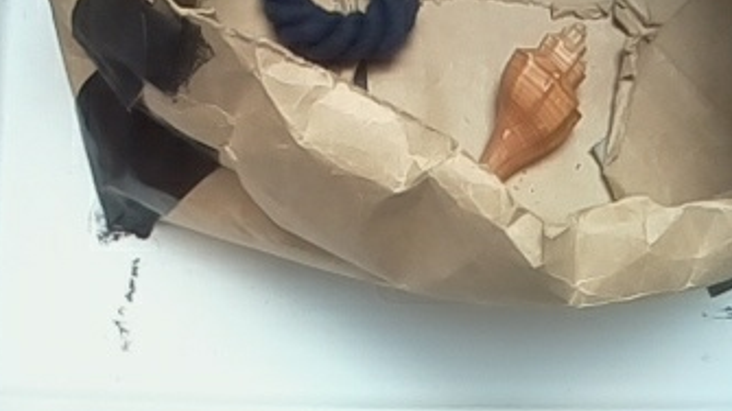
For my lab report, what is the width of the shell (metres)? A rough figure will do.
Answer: 0.03 m
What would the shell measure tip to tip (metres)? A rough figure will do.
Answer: 0.05 m
